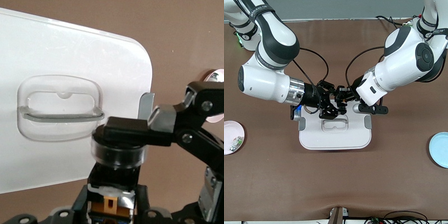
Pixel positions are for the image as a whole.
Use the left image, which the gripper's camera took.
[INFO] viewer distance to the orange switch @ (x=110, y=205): 13.1 cm
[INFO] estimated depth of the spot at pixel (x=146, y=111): 41.7 cm
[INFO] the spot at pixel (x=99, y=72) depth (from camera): 35.6 cm
